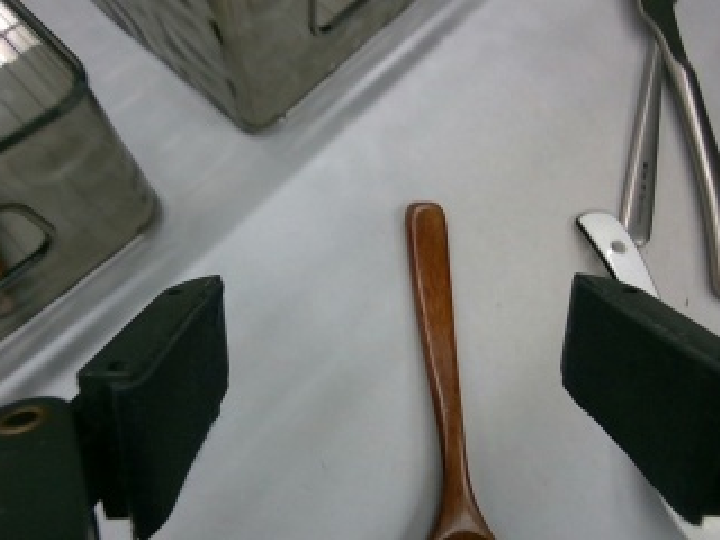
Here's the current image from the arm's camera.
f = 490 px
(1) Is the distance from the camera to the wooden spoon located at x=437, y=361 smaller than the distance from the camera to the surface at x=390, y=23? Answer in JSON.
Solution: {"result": true}
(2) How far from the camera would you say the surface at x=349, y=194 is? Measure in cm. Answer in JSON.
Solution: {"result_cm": 20.0}
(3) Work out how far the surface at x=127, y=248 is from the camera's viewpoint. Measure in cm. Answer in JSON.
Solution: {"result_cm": 18.5}
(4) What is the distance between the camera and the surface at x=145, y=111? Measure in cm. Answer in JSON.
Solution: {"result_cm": 20.3}
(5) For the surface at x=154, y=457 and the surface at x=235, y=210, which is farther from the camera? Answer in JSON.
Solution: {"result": "surface at x=235, y=210"}
